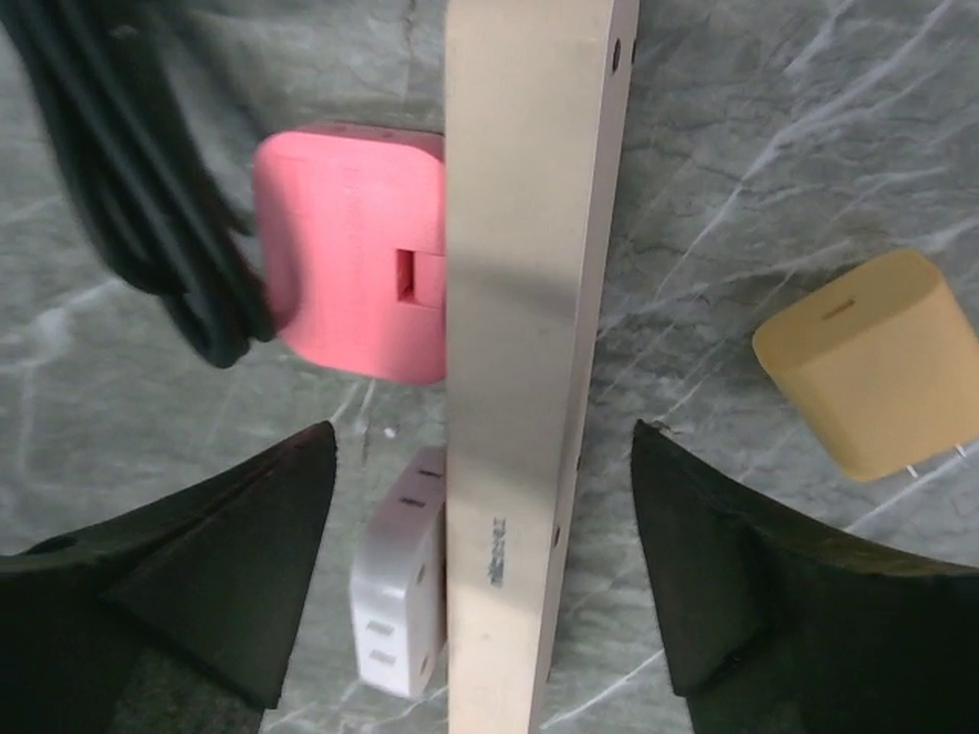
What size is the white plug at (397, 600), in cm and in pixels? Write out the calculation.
Actual size: about 6.2 cm
Edges: (397, 479), (397, 695)
Size in the image = 695 - 479 = 216 px
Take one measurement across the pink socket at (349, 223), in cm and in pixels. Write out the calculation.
Actual size: about 6.5 cm
Edges: (349, 126), (349, 370)
Size in the image = 370 - 126 = 244 px
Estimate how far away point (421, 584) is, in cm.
15.8
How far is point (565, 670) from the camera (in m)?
0.255
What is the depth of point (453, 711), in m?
0.198
